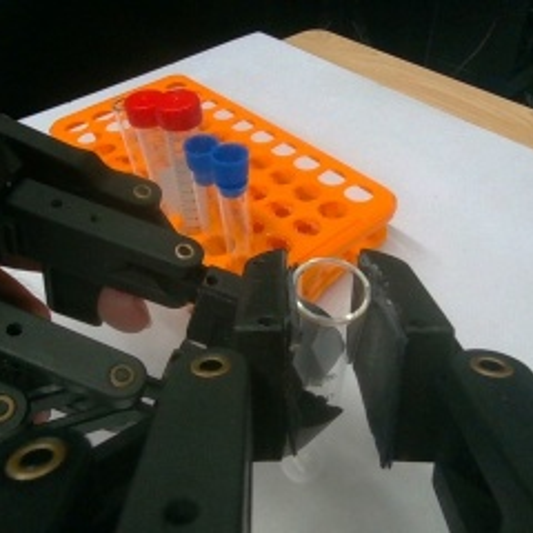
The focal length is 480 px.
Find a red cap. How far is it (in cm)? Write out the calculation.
Location: (178, 105)
Edges: (158, 109), (200, 109)
Apparent span = 200 - 158 = 42 px
True span ≈ 1.8 cm
Depth = focal length × true span / apparent span = 480 × 1.8 / 42 = 20.6 cm
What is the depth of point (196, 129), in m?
0.222
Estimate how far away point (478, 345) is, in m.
0.267
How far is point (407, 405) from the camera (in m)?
0.074
